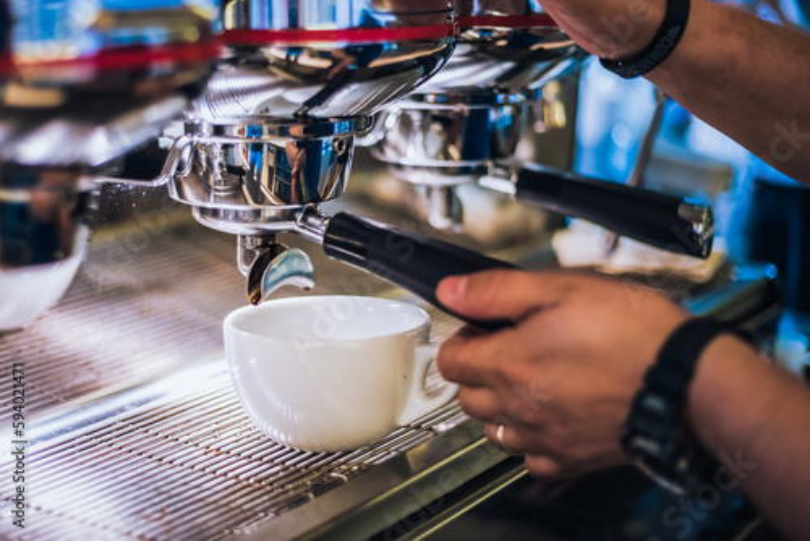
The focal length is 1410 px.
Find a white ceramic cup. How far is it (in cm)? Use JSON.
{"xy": [332, 368], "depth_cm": 64.2}
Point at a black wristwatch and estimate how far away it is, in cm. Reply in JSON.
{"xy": [668, 413], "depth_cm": 57.2}
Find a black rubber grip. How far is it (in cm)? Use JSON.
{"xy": [618, 209], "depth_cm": 71.9}
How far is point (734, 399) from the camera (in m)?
0.575
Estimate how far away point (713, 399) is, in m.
0.577
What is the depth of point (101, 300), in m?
0.822
